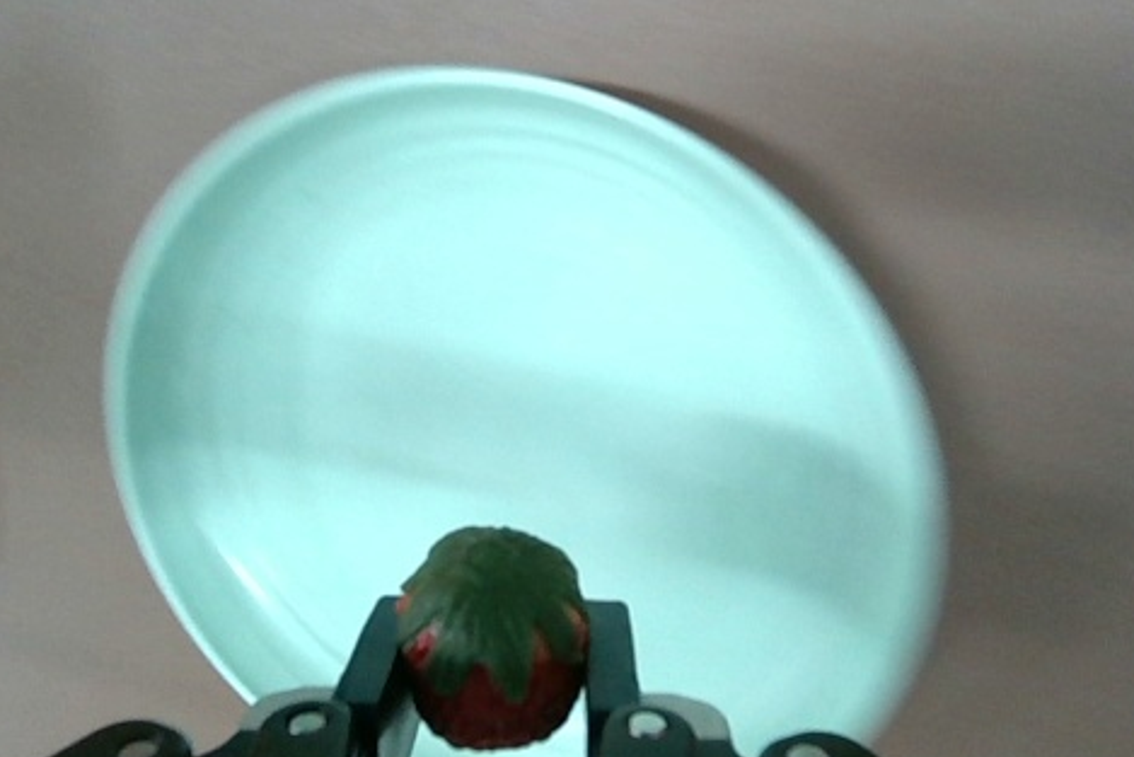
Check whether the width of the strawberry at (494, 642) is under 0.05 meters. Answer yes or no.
Yes

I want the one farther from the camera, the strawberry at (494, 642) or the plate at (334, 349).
The plate

